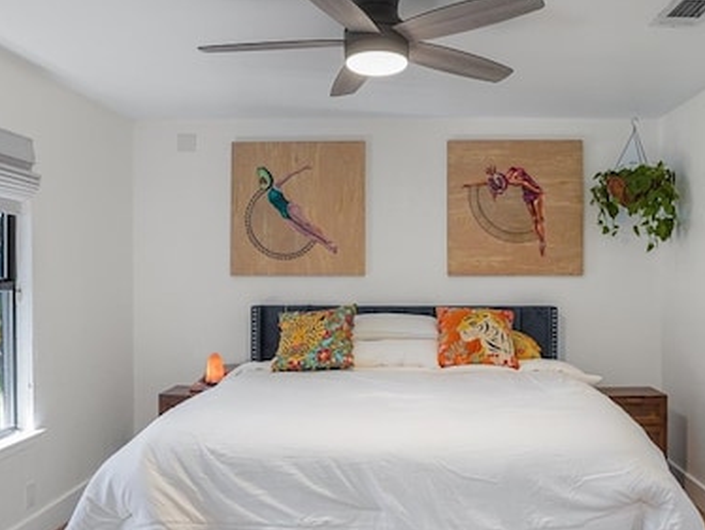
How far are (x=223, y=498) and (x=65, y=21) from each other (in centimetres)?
199

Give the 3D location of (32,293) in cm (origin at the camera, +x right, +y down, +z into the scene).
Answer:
(-158, 14, 335)

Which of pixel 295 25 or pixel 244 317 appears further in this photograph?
pixel 244 317

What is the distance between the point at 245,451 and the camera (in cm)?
228

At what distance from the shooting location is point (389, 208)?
4.28 m

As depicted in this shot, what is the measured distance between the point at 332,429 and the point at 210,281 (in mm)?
2286

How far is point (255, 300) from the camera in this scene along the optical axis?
14.4 ft

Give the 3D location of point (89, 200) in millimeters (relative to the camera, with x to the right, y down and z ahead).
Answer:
(-1535, -380, 3913)

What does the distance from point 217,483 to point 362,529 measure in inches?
20.9

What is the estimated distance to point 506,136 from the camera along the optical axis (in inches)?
165

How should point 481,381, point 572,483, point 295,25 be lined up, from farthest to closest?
point 481,381, point 295,25, point 572,483

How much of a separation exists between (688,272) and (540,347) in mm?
1026

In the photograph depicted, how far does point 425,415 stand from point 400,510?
0.43 meters

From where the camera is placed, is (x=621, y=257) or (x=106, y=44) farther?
(x=621, y=257)

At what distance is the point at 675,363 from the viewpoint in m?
3.80

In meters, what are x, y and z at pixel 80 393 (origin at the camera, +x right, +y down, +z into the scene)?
(-1.54, 0.73, 3.79)

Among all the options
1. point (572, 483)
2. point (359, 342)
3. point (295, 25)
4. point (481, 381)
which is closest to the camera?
point (572, 483)

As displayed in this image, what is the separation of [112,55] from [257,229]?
1540 mm

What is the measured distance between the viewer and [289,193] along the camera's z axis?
14.2 ft

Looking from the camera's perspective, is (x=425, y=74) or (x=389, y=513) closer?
(x=389, y=513)

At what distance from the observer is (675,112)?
378cm

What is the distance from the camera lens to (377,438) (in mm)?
2285

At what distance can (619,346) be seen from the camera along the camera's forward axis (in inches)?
161
